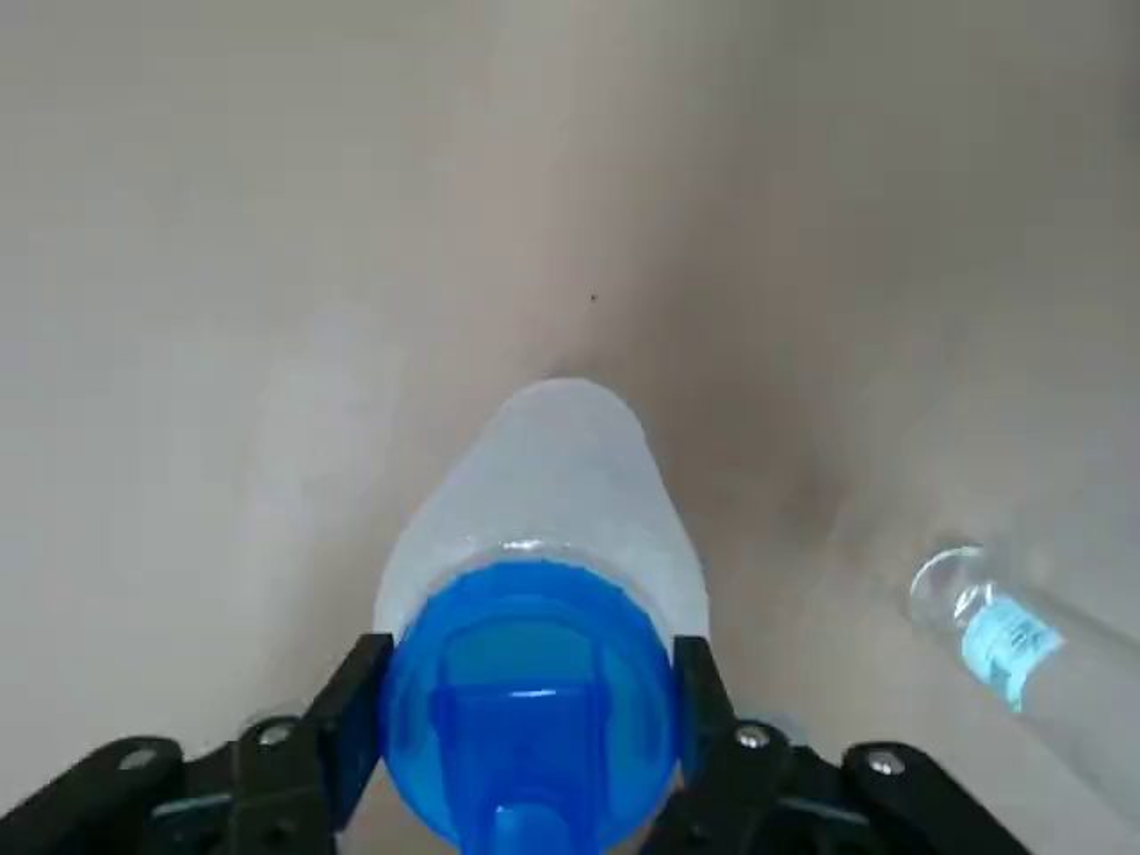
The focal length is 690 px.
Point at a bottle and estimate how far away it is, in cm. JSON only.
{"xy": [544, 579], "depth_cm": 13.9}
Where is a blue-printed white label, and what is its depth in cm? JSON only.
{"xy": [1007, 640], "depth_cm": 37.4}
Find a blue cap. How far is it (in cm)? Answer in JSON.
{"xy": [528, 716], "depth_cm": 12.5}
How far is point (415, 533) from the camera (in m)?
0.17
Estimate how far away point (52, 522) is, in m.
0.43
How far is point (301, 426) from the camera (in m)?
0.42
